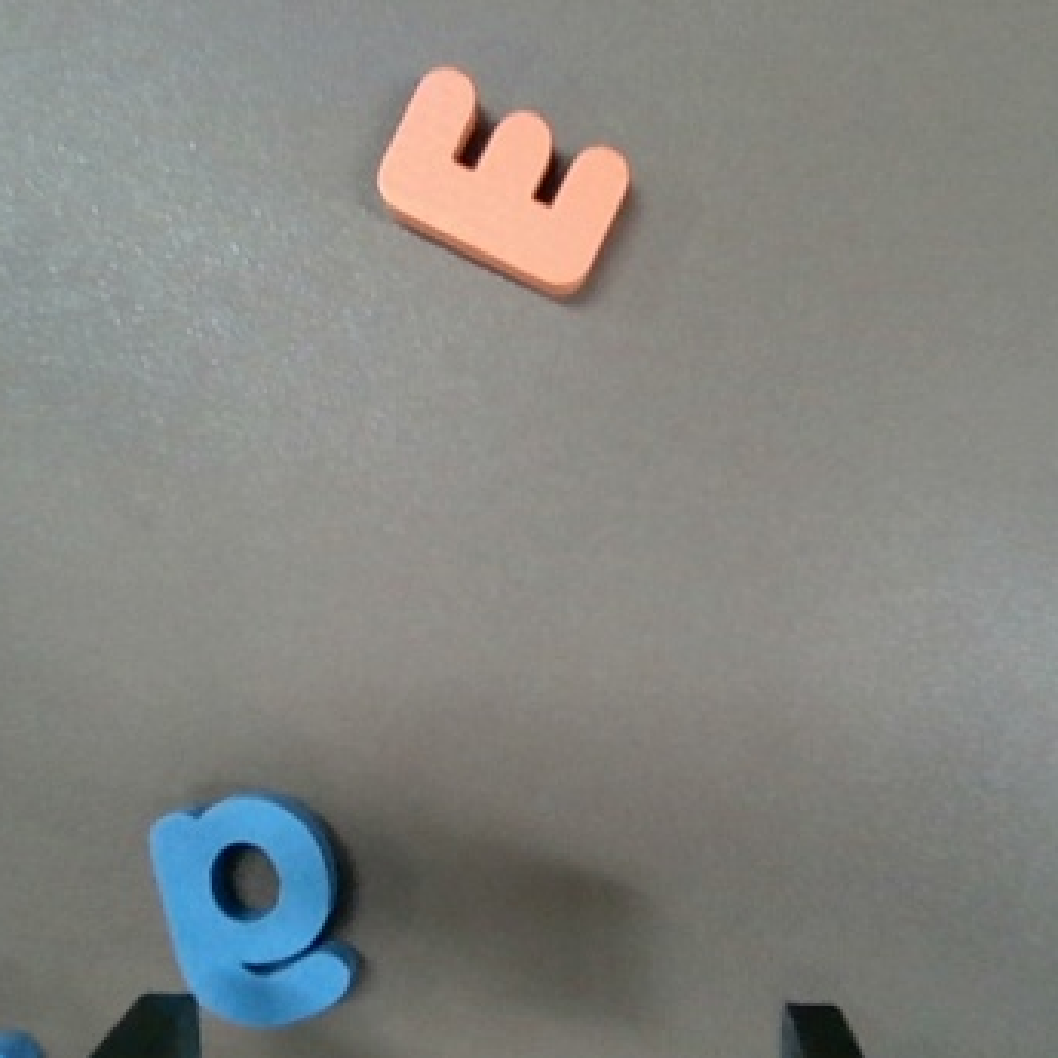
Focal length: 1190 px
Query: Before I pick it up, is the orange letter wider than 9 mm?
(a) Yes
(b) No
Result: (a)
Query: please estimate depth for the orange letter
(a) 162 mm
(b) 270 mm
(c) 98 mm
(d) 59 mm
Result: (a)
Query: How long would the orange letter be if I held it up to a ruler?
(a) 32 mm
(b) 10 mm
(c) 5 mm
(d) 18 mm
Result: (a)
